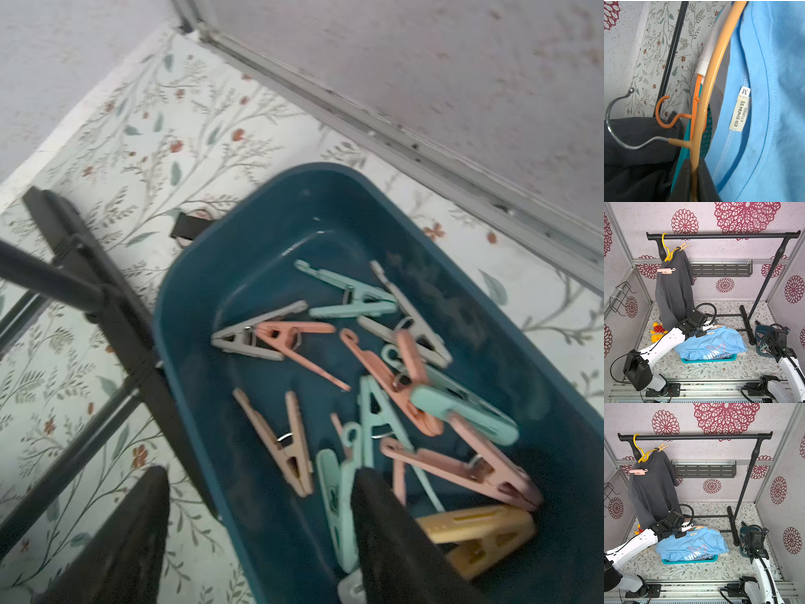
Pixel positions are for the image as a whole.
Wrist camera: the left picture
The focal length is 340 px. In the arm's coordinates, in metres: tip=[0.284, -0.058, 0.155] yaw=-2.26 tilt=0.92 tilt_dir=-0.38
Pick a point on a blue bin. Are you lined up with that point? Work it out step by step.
Blue bin: at (303, 209)
Spot straight below the gripper: (341, 466)
Gap right in the image ~ -0.009 m
Gap up in the image ~ 0.161 m
Image right, in the arm's axes = (cos(yaw), sin(yaw)) = (cos(-2.26), sin(-2.26)) = (-0.636, -0.772)
Image up, in the arm's axes = (-sin(yaw), cos(yaw)) = (0.772, -0.636)
Move = gap right * image right + gap up * image up = -0.009 * (-0.636, -0.772) + 0.161 * (0.772, -0.636) = (0.130, -0.095) m
Target = tip + move = (0.284, -0.058) + (0.130, -0.095) = (0.414, -0.153) m
Length of the move = sqrt(0.130**2 + (-0.095)**2) = 0.161 m
Lined up (within 0.02 m)? 0.161 >= 0.02, so no
